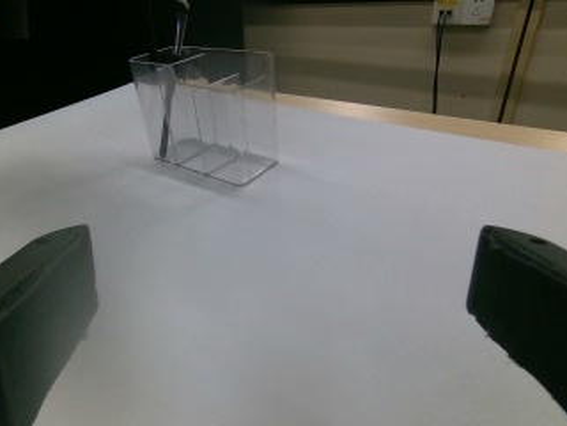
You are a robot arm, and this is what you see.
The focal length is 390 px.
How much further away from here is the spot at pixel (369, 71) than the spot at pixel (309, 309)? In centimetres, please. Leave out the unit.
128
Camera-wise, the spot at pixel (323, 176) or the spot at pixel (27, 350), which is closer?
spot at pixel (27, 350)
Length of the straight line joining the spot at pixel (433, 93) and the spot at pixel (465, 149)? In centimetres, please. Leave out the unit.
118
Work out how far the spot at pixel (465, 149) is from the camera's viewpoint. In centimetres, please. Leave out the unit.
37
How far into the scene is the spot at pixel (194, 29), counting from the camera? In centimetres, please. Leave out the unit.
114
